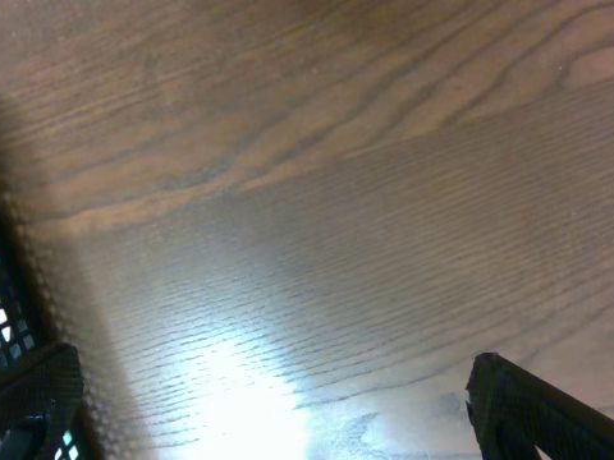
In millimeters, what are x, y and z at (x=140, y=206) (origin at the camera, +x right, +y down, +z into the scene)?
(-115, -16, 278)

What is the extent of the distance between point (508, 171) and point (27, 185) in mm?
327

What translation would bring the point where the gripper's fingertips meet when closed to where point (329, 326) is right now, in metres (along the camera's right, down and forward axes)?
(0.024, 0.033, 0.199)

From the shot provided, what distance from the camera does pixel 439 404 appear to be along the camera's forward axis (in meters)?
0.30

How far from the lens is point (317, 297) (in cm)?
29.1

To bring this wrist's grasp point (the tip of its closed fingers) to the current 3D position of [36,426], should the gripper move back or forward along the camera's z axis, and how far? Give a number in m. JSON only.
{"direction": "back", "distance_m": 0.018}

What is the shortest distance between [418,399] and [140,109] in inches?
11.04

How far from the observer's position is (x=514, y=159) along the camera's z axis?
0.924 ft

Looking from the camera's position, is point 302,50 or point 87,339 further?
point 87,339

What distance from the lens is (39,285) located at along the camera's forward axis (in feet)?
0.93

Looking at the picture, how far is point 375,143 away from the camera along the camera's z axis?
27.7cm

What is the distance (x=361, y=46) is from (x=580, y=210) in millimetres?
180

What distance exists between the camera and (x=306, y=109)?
0.27m

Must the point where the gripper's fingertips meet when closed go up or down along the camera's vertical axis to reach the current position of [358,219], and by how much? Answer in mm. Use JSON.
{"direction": "up", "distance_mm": 42}

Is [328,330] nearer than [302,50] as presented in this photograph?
No

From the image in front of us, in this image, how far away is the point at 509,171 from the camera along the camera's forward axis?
283 millimetres

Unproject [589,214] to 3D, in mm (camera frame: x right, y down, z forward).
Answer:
(185, -11, 288)

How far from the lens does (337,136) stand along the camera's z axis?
0.28 meters

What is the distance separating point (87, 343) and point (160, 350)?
54 millimetres

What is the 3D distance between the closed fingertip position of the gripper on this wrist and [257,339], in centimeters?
20.5

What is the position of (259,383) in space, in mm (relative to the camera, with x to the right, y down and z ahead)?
(-35, 111, 298)

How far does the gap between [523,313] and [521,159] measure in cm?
10.5

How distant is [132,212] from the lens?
0.28m

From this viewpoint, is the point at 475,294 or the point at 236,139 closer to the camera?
the point at 236,139

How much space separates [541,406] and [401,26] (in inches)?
9.88
